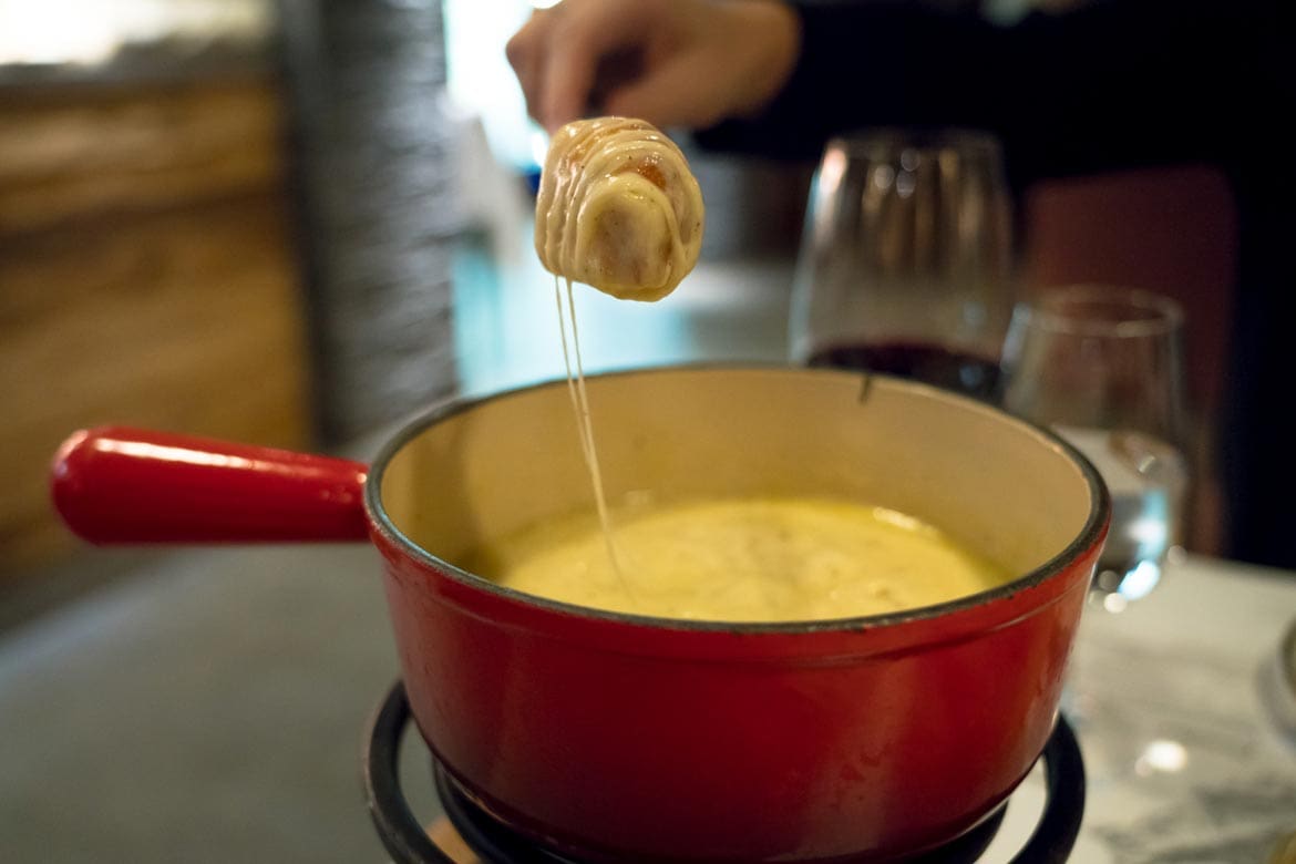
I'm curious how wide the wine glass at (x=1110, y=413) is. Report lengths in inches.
2.6

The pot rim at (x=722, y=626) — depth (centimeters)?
38.3

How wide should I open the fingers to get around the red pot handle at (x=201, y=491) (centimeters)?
2.9

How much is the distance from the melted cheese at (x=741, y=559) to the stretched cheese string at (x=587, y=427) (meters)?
0.074

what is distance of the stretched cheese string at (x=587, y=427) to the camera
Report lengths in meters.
0.496

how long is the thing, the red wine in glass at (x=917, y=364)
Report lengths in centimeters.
7.2

